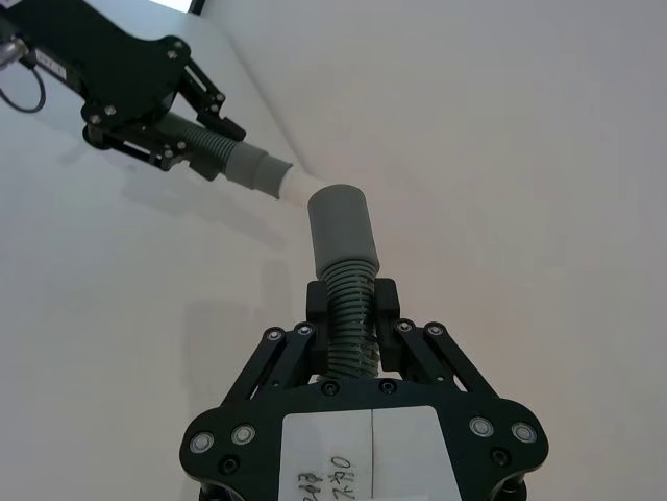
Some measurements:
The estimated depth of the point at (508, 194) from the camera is 37.9 centimeters.
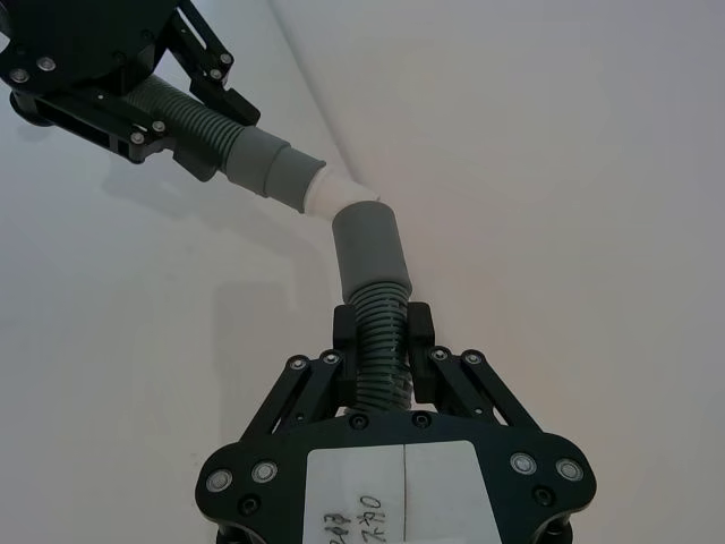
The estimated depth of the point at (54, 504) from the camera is 20.4 centimeters.
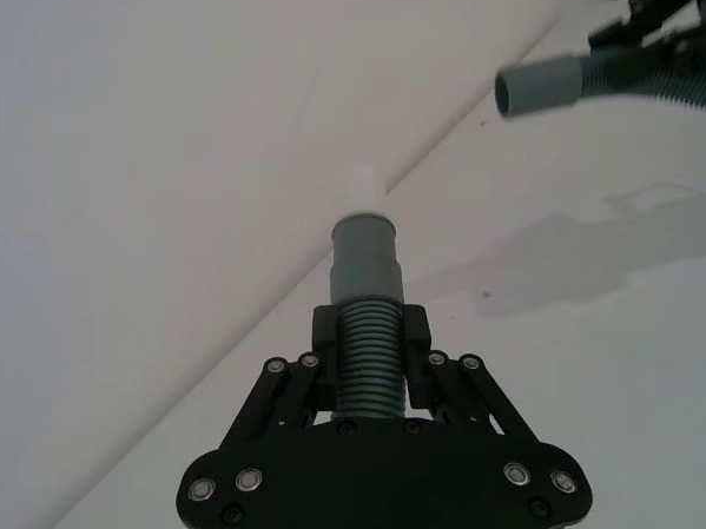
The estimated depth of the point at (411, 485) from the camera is 9.0 centimeters.
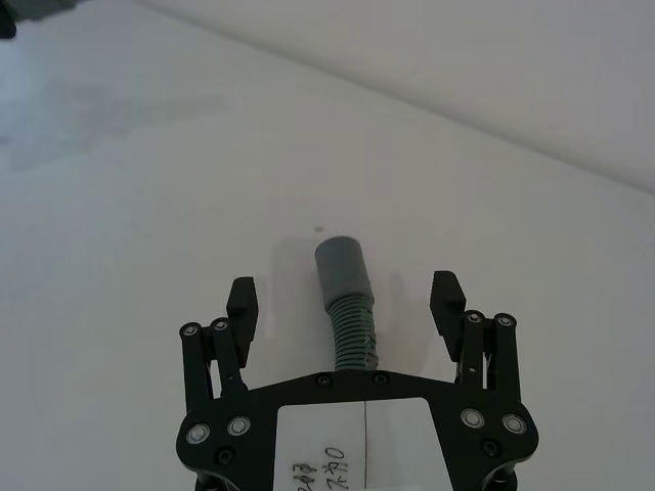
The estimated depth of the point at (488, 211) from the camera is 29.1 centimeters.
